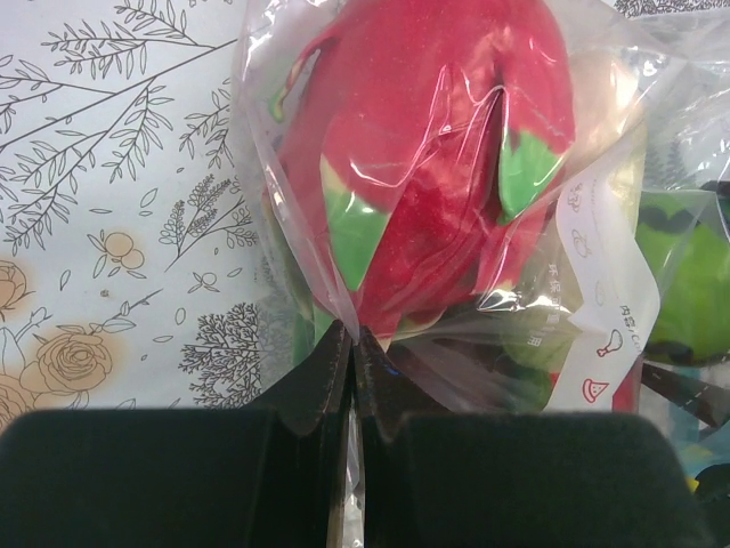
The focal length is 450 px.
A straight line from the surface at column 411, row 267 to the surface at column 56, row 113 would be fourteen centimetres long.
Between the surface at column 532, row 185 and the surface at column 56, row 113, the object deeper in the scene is the surface at column 56, row 113.
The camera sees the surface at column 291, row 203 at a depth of fifteen centimetres.
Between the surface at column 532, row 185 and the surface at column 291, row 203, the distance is seven centimetres.
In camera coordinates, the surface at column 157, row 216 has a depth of eighteen centimetres.
